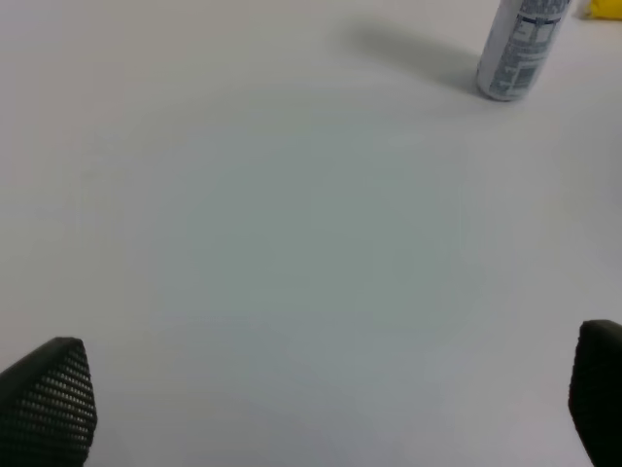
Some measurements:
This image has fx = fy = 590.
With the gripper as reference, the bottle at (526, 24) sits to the right.
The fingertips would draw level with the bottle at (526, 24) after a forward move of 363 millimeters.
